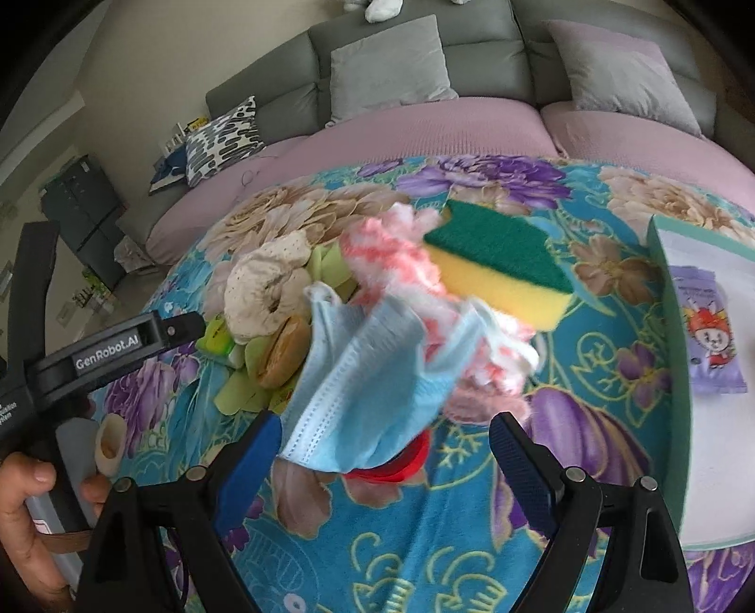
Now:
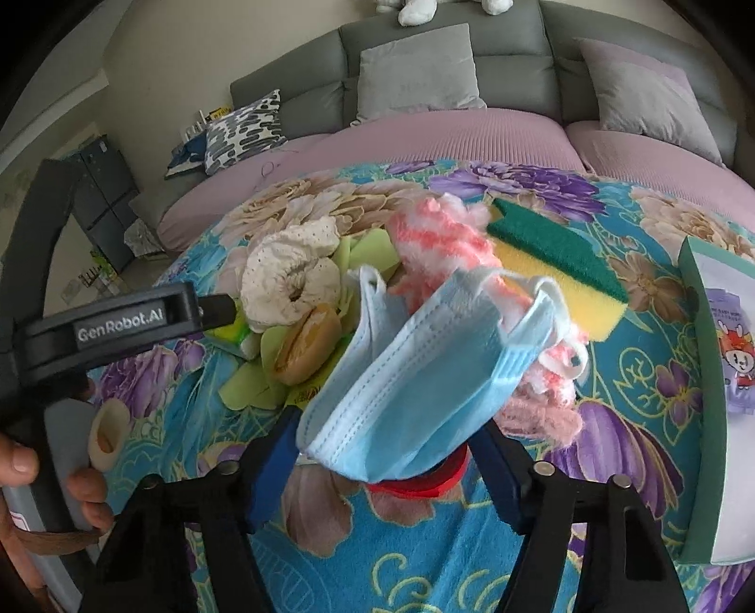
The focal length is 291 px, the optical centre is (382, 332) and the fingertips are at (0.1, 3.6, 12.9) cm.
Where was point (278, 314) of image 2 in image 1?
[258, 326]
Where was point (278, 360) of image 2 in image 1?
[259, 368]
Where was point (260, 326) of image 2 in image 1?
[243, 338]
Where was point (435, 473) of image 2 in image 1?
[397, 460]
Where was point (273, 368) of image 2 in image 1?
[256, 376]
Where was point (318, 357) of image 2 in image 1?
[291, 363]
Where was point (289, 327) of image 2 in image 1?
[268, 337]
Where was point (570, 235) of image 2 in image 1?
[517, 231]
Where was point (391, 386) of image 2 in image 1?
[345, 395]
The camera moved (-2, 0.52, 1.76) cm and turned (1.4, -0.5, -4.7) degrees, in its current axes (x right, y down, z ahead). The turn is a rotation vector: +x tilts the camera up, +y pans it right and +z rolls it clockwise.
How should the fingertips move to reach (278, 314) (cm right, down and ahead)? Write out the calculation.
In image 1: (258, 326)
Lens distortion: too large to triangulate
Depth ~ 18.0 cm
Right of the camera ~ -6.8 cm
Down from the camera ~ -1.2 cm
Offset = (right, down, depth) - fingertips = (-6.8, -1.2, 18.0) - (0.1, 3.6, 12.9) = (-6.9, -4.8, 5.1) cm
Between the fingers? no
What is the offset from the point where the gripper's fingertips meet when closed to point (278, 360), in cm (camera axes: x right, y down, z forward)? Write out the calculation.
In image 1: (259, 368)
Lens distortion: too large to triangulate
Depth ~ 14.5 cm
Right of the camera ~ -5.4 cm
Down from the camera ~ 1.4 cm
Offset = (right, down, depth) - fingertips = (-5.4, 1.4, 14.5) - (0.1, 3.6, 12.9) = (-5.5, -2.2, 1.6) cm
Between the fingers? no
